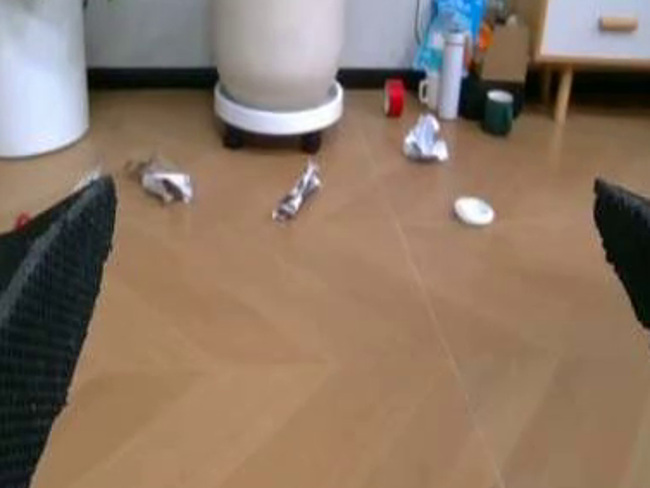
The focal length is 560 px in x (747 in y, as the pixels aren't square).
(1) How far away does the point at 525,21 sit from the point where this was shot (m)?
Solution: 1.80
(2) How far away from the viewer does the tube at 299,190 sit (m)?
Solution: 1.32
(3) How much distance separates the camera from the point at 307,449 (m)?
Solution: 0.81
(4) Is the distance from the camera to the disc at 475,211 greater than the distance to the point at 406,326? Write 1 for yes and 0 for no.
Solution: 1
(5) Where along the depth axis is the point at 140,435, counting from the camera (m)?
Solution: 0.80
(6) Give the depth of the point at 456,164 relative to the camera. Answer in m.
Solution: 1.55
(7) Is the distance from the camera to the point at 276,209 greater than the distance to the point at 164,354? Write 1 for yes and 0 for no.
Solution: 1
(8) Roughly how far is the tube at 299,190 from the disc at 475,211 in the actual scene (m)?
Solution: 0.42
